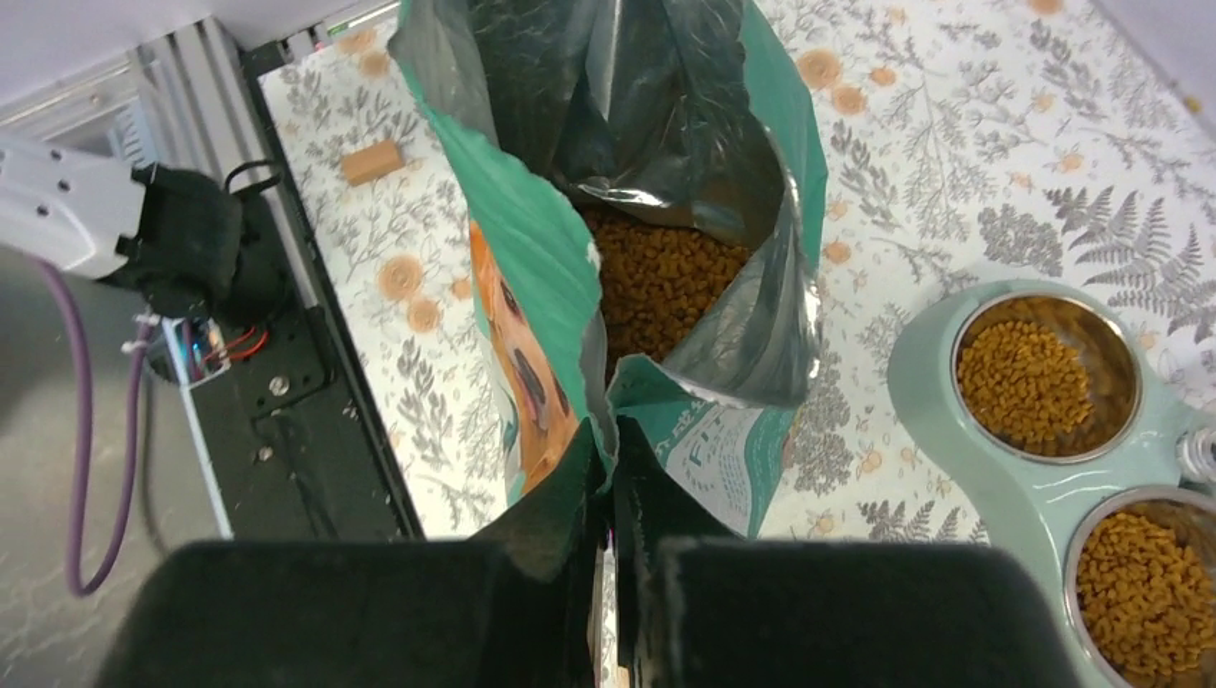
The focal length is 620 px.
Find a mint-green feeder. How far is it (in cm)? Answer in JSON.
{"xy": [1137, 450], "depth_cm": 39.4}
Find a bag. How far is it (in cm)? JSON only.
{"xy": [623, 106], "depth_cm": 20.4}
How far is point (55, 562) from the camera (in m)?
0.477
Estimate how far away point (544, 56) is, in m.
0.188
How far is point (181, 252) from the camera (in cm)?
38.8
